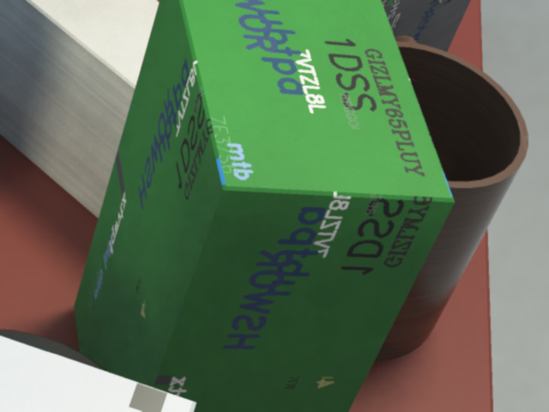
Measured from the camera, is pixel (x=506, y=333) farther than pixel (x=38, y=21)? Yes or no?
Yes.

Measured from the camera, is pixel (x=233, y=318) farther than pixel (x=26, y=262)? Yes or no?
No.

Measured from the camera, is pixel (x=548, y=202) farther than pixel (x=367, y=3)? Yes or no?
Yes.

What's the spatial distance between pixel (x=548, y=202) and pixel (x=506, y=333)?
25.1 cm.

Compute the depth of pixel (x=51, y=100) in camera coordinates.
58.7 cm.

